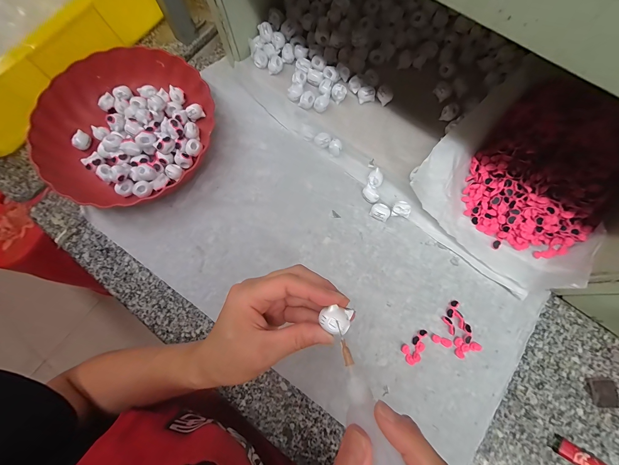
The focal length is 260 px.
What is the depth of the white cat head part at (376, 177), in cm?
37.9
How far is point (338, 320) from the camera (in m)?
0.197
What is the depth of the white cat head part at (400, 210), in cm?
37.1
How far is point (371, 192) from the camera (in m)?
0.367
